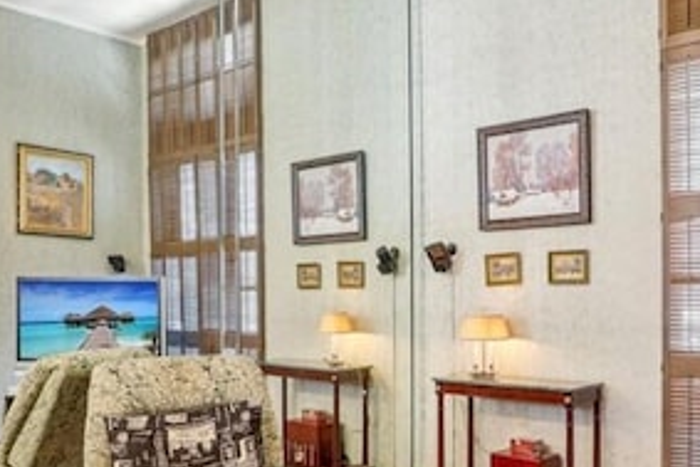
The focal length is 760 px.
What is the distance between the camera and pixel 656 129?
3.94 m

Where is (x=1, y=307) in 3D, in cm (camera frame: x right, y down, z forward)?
(-159, 35, 361)

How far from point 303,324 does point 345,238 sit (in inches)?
25.2

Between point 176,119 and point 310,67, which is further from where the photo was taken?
point 310,67

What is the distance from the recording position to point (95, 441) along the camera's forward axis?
109 inches

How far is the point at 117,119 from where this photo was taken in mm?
4123

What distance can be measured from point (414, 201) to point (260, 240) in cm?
106

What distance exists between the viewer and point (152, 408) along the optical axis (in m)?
2.91

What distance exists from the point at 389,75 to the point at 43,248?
2.51 meters

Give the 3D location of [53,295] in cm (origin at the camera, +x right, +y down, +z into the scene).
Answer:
(-141, 31, 374)

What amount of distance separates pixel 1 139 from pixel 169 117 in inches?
33.8

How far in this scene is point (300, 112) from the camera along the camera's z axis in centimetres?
500

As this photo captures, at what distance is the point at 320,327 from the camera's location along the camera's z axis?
503 cm

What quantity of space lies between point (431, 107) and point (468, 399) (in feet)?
6.33

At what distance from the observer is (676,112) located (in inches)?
151

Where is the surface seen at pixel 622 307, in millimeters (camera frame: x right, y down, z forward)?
(1487, 407, 4000)

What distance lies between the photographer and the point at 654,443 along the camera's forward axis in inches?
150

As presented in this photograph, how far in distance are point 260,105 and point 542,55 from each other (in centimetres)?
170

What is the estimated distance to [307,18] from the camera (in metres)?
5.04

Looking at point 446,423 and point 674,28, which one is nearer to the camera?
point 674,28

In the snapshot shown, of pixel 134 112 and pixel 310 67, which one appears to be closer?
pixel 134 112
